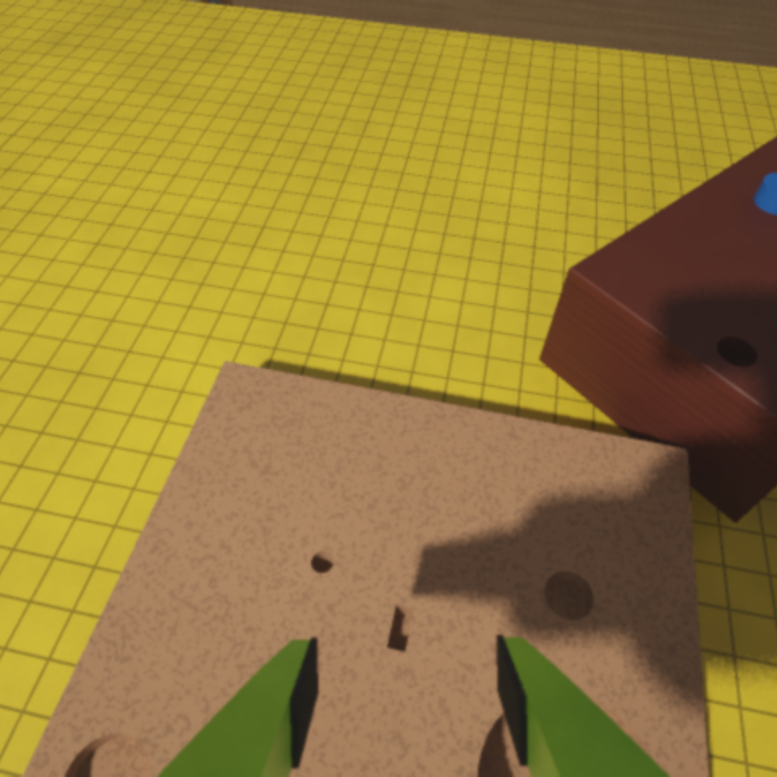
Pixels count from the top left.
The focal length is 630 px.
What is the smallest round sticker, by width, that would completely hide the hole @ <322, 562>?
0.007 meters
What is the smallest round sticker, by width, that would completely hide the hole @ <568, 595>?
0.016 meters
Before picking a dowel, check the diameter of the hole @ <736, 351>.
0.013 meters
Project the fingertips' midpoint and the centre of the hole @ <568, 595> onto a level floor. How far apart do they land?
0.063 meters
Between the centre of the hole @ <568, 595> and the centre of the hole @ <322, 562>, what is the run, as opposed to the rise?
0.079 meters
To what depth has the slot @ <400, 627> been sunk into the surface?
0.008 meters
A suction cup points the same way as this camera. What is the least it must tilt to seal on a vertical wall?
54°
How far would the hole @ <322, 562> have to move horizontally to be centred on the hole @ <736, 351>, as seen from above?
0.154 meters
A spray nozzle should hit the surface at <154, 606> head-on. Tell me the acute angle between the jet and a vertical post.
0°
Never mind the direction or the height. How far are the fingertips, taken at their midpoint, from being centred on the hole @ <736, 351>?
0.156 meters
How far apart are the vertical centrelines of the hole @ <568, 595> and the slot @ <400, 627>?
0.054 meters
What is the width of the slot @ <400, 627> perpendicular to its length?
0.006 meters
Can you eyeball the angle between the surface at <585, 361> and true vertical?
0°
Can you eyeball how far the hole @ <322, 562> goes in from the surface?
0.008 meters
